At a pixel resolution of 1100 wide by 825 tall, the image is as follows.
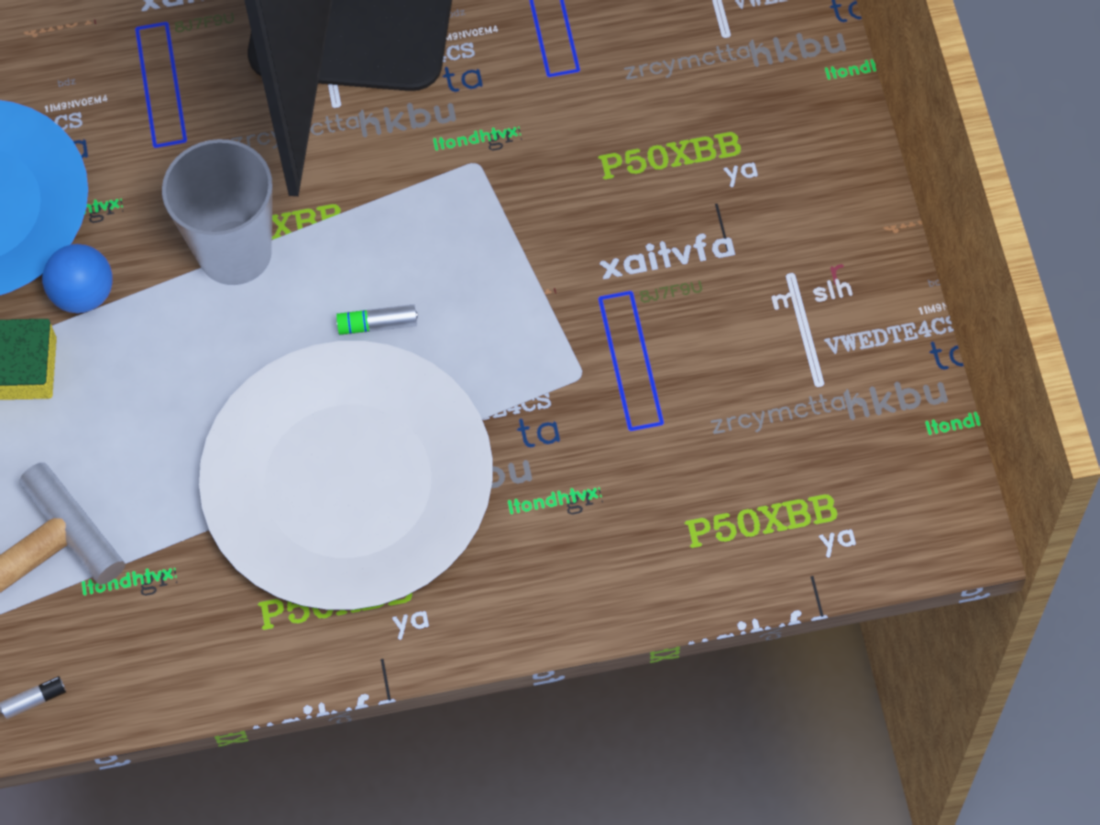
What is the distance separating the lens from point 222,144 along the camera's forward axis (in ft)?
6.956

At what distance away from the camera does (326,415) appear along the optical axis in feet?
6.989

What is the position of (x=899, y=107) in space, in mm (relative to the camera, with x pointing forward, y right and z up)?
(2201, 293, 256)

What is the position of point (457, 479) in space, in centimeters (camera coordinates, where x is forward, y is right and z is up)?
(209.5, -7.4, -5.4)

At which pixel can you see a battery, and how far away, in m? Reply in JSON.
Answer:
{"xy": [377, 319], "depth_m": 2.152}

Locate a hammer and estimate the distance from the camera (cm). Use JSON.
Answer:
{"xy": [58, 533], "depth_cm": 207.0}

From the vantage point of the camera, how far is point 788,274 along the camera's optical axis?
218.1cm

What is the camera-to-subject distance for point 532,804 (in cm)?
281.6

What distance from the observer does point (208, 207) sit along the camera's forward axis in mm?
2182

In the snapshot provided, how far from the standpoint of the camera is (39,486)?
2.085m

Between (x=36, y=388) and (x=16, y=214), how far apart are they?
17.7cm

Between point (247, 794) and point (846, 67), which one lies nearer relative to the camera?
point (846, 67)

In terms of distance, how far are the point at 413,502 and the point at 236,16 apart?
0.496 m

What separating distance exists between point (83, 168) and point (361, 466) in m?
0.366

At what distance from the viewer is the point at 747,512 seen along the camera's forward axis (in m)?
2.091

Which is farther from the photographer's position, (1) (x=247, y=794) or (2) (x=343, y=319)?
(1) (x=247, y=794)

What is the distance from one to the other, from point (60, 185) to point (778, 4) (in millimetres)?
640

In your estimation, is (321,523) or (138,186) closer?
(321,523)

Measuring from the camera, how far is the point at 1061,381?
189.3cm
